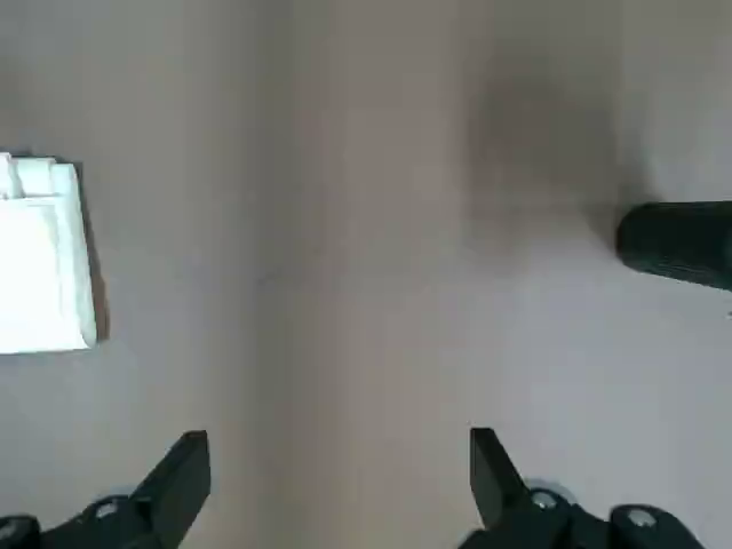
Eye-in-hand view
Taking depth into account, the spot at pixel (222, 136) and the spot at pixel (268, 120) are 2.5in apart.
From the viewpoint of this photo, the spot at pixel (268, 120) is 22.6in away.
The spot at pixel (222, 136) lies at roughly 22.7in from the camera.
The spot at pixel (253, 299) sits 24.0in from the camera.
